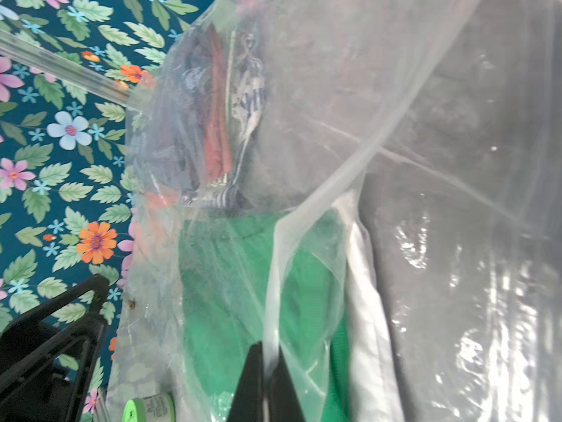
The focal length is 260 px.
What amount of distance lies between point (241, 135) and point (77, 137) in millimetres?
554

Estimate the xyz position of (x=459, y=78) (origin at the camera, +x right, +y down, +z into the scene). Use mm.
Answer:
(115, -81, 184)

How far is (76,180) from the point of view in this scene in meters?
0.608

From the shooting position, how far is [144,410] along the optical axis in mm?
328

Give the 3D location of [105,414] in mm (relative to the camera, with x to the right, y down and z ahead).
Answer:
(-392, 423, 534)

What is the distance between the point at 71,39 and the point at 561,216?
2.469ft

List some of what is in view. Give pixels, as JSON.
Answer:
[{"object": "green cloth", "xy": [224, 285]}]

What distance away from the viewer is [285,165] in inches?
11.05

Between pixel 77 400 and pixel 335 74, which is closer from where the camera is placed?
pixel 77 400

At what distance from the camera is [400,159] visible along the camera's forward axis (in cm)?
20.0

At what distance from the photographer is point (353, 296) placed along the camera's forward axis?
0.196 m

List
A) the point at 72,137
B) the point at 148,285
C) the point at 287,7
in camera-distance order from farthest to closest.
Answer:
the point at 72,137 → the point at 148,285 → the point at 287,7

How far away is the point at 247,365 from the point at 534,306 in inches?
5.91

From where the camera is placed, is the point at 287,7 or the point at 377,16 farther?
the point at 287,7

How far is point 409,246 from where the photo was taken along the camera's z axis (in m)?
0.184

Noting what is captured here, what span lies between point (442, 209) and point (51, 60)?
31.84 inches

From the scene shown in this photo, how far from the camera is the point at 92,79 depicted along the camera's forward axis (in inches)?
23.77

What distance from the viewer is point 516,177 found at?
0.509ft
